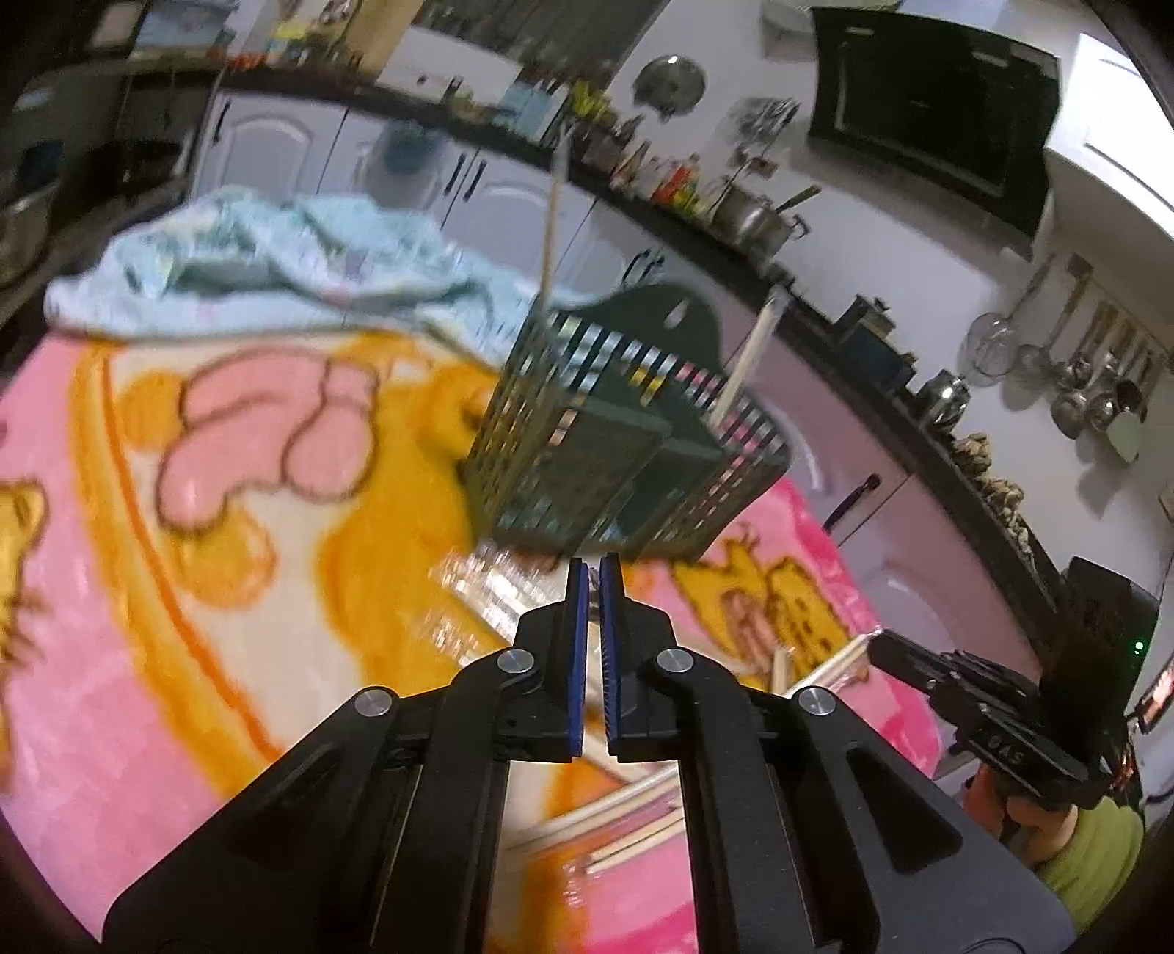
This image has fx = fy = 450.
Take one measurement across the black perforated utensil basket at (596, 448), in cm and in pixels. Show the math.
Actual size ≈ 13.4 cm
Edge pixels: (592, 550), (672, 353)
Size in the image = sqrt((672 - 592)^2 + (550 - 353)^2) = 213 px
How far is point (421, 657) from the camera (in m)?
0.179
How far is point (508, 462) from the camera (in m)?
0.219
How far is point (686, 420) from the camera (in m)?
0.271
